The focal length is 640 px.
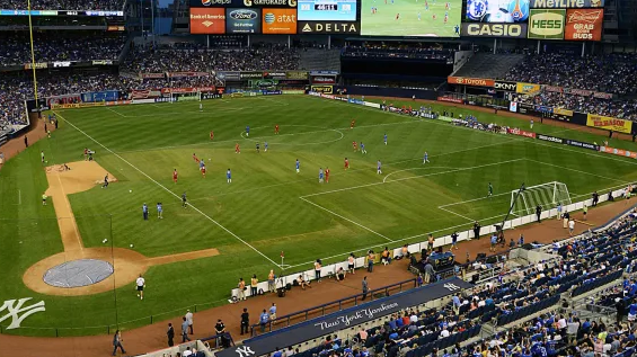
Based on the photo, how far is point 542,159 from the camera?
2250 inches

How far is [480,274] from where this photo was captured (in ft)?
101

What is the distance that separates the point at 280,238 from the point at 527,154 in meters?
31.1

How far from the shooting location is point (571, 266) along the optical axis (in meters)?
28.5

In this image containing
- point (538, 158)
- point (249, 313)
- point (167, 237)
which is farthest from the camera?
point (538, 158)

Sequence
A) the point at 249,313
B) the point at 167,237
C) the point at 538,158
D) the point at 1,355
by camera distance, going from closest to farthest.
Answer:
the point at 1,355 → the point at 249,313 → the point at 167,237 → the point at 538,158

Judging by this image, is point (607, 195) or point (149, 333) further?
point (607, 195)

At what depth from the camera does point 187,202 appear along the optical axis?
139 feet

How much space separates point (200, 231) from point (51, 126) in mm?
38232

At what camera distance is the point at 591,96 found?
77.7 m

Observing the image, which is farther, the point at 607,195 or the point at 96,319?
the point at 607,195

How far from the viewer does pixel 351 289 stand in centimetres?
3054

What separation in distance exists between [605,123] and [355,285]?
5038cm

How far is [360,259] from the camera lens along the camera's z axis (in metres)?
33.2

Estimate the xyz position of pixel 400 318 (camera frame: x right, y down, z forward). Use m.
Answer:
(3.20, 5.45, 25.41)

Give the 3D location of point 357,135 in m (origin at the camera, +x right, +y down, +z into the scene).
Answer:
(4.06, -4.44, 66.49)

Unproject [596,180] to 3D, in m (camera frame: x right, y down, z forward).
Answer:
(21.47, 0.15, 50.56)

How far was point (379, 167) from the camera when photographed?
51.1 meters

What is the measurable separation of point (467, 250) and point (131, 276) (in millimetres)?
17874

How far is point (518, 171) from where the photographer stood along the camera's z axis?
52693 mm

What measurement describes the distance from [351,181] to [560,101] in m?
41.5

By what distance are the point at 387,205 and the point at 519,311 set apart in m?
20.0

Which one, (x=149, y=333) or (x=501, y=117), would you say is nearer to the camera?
(x=149, y=333)
